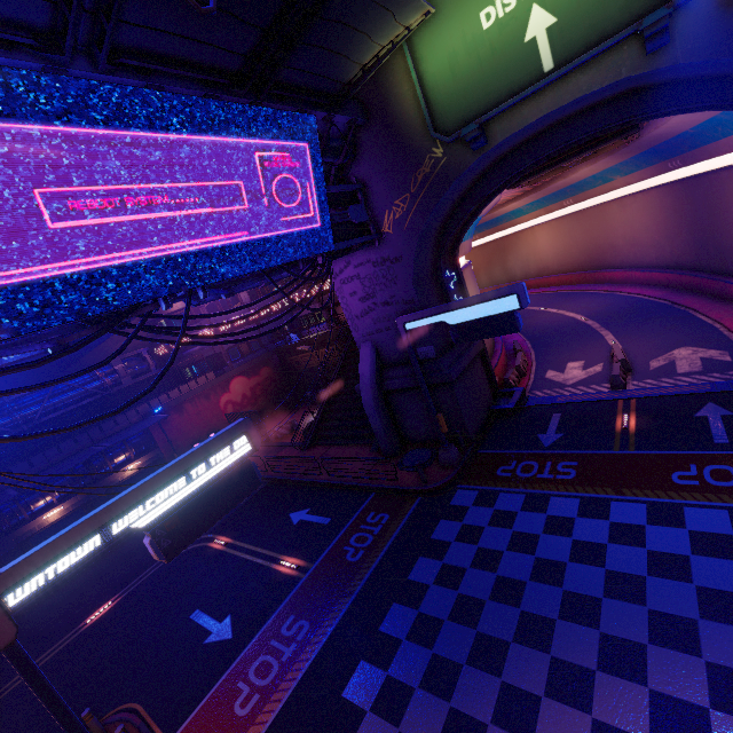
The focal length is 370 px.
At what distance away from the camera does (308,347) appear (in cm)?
2930

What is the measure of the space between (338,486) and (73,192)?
16230 millimetres

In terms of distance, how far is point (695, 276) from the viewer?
25250mm

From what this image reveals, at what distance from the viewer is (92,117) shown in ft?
24.1

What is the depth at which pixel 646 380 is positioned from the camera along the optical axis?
17.9m

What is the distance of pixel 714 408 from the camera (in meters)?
14.3

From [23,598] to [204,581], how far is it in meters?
12.0

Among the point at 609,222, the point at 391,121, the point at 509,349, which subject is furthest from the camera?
the point at 609,222

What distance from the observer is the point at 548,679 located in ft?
26.6

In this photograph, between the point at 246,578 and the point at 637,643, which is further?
the point at 246,578

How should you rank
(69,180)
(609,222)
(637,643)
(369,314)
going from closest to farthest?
(69,180)
(637,643)
(369,314)
(609,222)

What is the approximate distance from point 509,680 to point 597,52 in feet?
53.2

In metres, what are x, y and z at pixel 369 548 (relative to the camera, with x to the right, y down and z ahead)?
(0.11, 7.02, 14.18)

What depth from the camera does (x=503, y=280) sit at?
5281 cm

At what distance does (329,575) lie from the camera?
13.6 meters

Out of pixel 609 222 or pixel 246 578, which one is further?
pixel 609 222

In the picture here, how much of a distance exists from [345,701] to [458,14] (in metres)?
20.0

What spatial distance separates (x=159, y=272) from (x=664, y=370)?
2194cm

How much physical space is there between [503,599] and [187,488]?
8.91m

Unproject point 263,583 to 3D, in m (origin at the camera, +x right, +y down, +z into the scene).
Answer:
(-4.07, 8.61, 14.54)

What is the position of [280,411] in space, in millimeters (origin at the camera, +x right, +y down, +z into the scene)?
(-8818, 4613, 37375)

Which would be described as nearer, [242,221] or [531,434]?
[242,221]

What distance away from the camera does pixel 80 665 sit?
14062 millimetres
